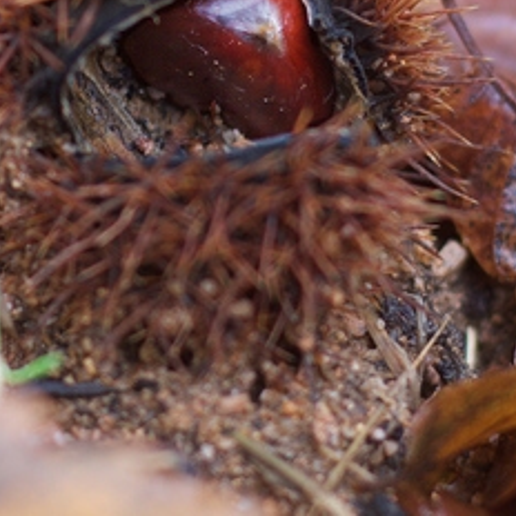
<question>Distance of the spot at pixel (212, 32) relative to the open chestnut husk at pixel (194, 92)?</question>
<answer>0.8 cm</answer>
<question>How much distance lies between the spot at pixel (388, 98) and the shiny brown chestnut at pixel (239, 56), point to point?</question>
<answer>1.9 cm</answer>
<question>Range to the spot at pixel (388, 98)?</question>
<answer>20.1 cm</answer>
<question>How far away does the shiny brown chestnut at pixel (239, 56) sit from the point where this was shot?</question>
<answer>19.2 cm</answer>
